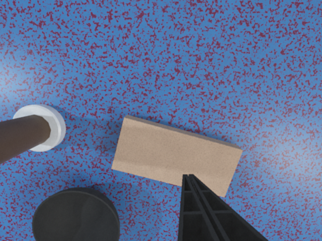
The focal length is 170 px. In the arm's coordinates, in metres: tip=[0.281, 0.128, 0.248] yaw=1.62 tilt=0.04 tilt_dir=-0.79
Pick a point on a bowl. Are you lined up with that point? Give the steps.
Bowl: pixel (76, 217)
Going straight down, the gripper lands at: (172, 132)
Offset right in the image: about -0.203 m
Offset up in the image: about -0.195 m
Image right, in the arm's axes = (cos(yaw), sin(yaw)) = (cos(1.62), sin(1.62)) = (-0.049, 0.999)
Image up, in the arm's axes = (-sin(yaw), cos(yaw)) = (-0.999, -0.049)
Move = offset right * image right + offset up * image up = -0.203 * (-0.049, 0.999) + (-0.195) * (-0.999, -0.049) = (0.205, -0.193) m
Goal = tip + move = (0.281, 0.128) + (0.205, -0.193) = (0.486, -0.065) m
Distance to move = sqrt(0.205^2 + (-0.193)^2) = 0.282 m
Lined up (within 0.02 m)? 0.282 >= 0.02, so no
